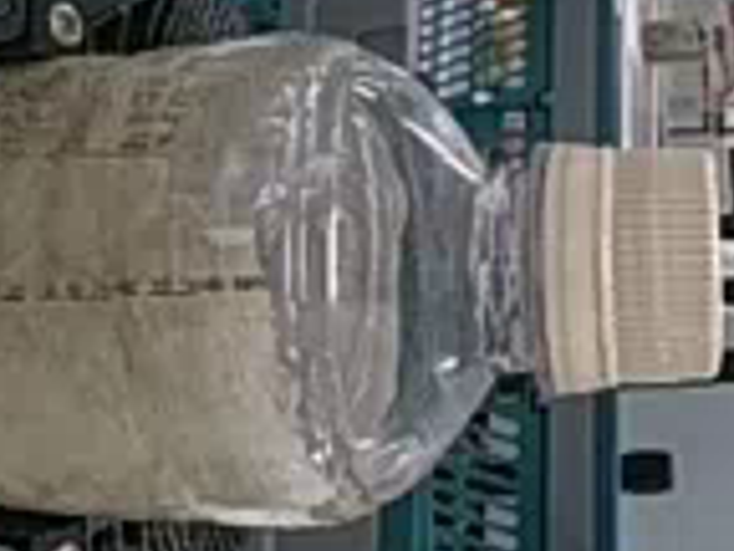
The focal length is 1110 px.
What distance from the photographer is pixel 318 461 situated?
136mm

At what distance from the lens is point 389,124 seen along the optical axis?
0.14m

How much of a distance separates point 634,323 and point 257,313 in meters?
0.04

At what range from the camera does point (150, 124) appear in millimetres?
137

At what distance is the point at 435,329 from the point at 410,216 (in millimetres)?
14

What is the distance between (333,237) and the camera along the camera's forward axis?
0.432 ft

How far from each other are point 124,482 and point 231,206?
3.9cm

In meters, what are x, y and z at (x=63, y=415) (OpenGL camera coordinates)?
(-0.034, -0.016, -0.141)

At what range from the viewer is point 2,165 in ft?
0.47

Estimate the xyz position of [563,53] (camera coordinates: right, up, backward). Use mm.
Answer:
(122, 140, -690)

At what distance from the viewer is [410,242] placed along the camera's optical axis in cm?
13.8

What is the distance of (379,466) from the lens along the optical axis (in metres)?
0.14

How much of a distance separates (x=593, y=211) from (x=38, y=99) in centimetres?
6.8

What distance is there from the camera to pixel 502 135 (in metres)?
0.71

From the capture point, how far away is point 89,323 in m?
0.14

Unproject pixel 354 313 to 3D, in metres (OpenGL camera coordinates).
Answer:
(-0.001, -0.004, -0.133)
